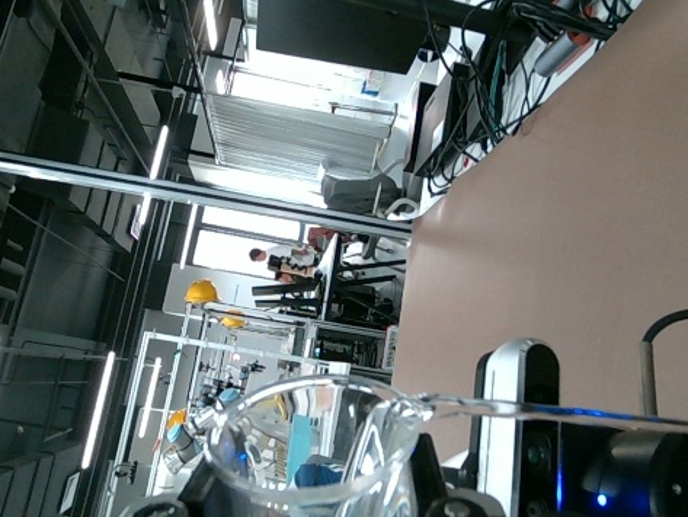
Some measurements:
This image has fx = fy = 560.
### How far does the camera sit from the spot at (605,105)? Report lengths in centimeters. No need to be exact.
60 cm

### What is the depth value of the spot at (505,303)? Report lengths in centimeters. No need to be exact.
79 cm

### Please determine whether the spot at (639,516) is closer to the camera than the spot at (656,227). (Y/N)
Y

